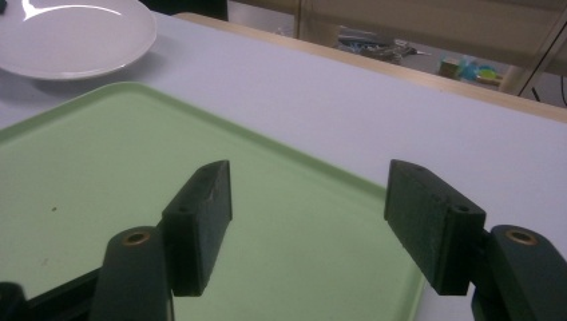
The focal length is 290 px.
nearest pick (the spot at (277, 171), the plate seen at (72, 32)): the spot at (277, 171)
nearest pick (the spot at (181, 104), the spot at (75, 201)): the spot at (75, 201)
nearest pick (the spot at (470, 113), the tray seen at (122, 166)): the tray seen at (122, 166)
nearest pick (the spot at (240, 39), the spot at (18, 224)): the spot at (18, 224)
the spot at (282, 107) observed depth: 361 mm
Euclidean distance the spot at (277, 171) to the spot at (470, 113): 275 mm
